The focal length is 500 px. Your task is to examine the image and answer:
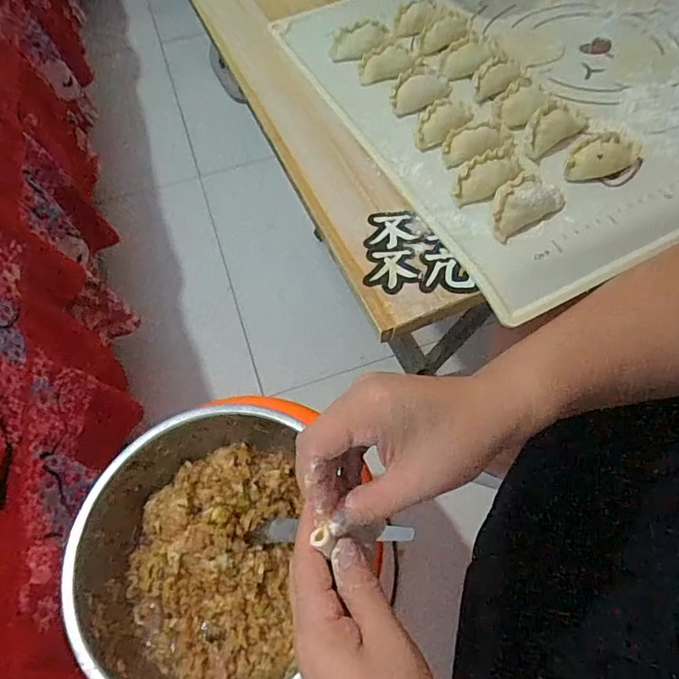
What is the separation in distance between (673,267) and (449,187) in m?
0.15

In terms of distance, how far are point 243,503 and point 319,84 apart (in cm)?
38.2

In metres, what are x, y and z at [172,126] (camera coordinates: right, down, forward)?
(-0.417, -0.532, 1.238)

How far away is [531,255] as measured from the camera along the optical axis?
329mm

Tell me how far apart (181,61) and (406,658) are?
1.51 meters

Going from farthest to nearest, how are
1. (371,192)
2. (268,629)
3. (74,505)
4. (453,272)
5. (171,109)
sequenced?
1. (171,109)
2. (74,505)
3. (268,629)
4. (371,192)
5. (453,272)

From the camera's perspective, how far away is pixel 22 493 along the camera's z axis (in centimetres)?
49.0

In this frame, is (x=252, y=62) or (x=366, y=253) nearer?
(x=366, y=253)

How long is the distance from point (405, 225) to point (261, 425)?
0.23 metres

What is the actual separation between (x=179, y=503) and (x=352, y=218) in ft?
0.95

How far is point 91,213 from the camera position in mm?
870

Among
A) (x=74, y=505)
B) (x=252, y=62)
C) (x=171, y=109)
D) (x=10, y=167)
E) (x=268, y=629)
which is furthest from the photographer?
(x=171, y=109)

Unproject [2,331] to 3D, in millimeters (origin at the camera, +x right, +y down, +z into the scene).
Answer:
(-366, -9, 541)

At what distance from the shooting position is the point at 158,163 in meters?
1.23

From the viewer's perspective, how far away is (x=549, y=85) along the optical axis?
1.365 feet

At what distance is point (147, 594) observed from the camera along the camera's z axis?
424 millimetres

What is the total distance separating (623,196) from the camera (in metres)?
0.35

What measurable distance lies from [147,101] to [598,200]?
1.30 m

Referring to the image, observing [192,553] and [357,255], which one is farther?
[192,553]

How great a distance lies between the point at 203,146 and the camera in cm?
118.2

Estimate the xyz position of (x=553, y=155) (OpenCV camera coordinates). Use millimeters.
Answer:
(163, -140, 375)

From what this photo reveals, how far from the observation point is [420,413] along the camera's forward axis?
251 mm

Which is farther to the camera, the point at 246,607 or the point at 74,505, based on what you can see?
the point at 74,505
